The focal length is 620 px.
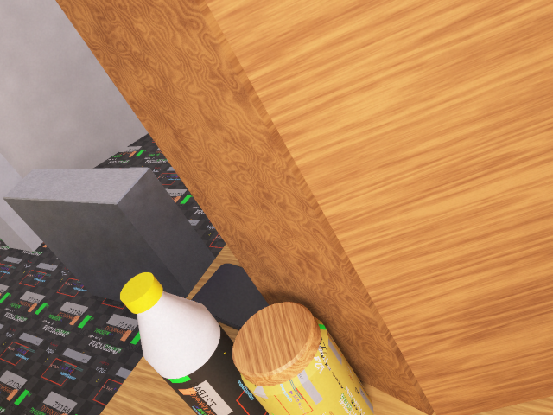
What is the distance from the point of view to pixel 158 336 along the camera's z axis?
466 millimetres

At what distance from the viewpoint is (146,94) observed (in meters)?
0.406

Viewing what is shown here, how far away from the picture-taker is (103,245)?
2.075 m

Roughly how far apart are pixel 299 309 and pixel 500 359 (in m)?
0.144

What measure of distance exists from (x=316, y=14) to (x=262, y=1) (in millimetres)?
26

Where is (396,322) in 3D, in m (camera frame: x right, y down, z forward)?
(0.079, 0.076, 0.407)

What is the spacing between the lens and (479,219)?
0.353 m

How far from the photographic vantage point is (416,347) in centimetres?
42.1

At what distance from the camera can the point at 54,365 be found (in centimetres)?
231.1

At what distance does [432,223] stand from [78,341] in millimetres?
2230

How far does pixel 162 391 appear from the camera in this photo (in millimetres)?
641

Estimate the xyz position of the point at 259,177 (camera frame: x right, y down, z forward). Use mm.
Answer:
(-10, -18, 381)

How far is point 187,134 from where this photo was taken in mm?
407

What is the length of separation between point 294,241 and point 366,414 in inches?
6.63

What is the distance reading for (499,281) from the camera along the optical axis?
1.252 ft

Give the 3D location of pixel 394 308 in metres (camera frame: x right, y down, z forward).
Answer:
(0.076, 0.065, 0.399)

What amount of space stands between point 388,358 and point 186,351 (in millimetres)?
152

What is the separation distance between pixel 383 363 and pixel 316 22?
28.2 cm
